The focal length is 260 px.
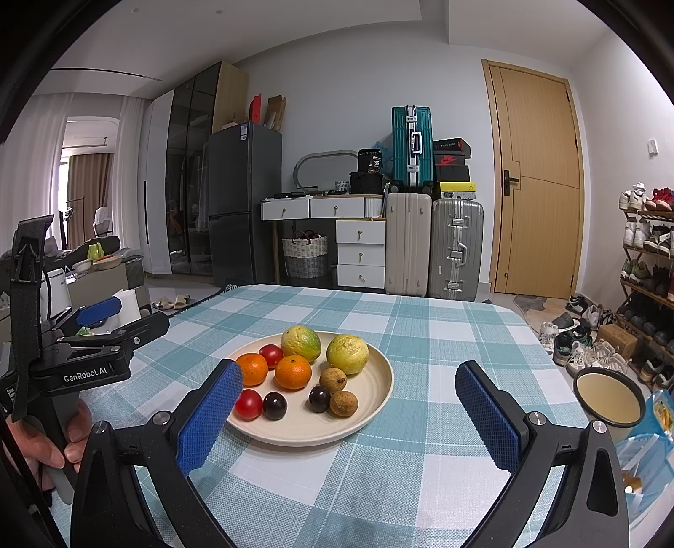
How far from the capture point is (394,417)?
0.25m

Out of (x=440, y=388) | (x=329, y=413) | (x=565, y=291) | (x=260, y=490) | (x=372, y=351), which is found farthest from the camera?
(x=565, y=291)

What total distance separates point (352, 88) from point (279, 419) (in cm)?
288.8

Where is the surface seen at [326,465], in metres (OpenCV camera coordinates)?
(-0.020, 0.156, 0.193)

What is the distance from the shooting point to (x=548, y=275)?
211.7cm

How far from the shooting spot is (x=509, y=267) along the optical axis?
2215mm

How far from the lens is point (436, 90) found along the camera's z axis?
1887 mm

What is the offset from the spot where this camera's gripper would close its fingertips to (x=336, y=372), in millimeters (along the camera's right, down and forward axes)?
(-15, 55, 155)

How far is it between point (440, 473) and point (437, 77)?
296.7 centimetres

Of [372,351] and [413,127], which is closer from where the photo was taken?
[372,351]

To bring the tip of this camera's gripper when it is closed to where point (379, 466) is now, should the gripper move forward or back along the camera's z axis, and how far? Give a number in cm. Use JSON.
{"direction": "forward", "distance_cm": 6.3}

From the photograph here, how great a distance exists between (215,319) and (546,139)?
3104mm

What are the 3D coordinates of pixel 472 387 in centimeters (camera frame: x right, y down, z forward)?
(5.1, 4.0, 9.3)

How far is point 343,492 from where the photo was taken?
16.5cm

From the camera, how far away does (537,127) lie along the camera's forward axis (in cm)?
172.3

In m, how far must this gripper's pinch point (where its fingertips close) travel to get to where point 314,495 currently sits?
0.14

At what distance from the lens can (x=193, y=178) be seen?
2421 mm

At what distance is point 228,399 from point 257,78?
141.35 inches

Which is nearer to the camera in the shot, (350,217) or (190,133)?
(350,217)

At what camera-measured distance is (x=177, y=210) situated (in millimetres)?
2578

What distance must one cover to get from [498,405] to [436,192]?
2.17 metres

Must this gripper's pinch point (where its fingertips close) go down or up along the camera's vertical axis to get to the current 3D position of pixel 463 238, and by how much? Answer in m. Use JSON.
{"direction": "up", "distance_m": 0.456}

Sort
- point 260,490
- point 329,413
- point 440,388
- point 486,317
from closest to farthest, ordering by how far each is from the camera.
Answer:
point 260,490, point 329,413, point 440,388, point 486,317

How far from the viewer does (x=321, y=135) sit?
2281 mm

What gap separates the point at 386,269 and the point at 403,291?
22.8 cm

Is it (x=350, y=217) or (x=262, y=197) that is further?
(x=262, y=197)

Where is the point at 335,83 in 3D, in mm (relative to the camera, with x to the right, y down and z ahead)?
(-152, -2210, 2086)
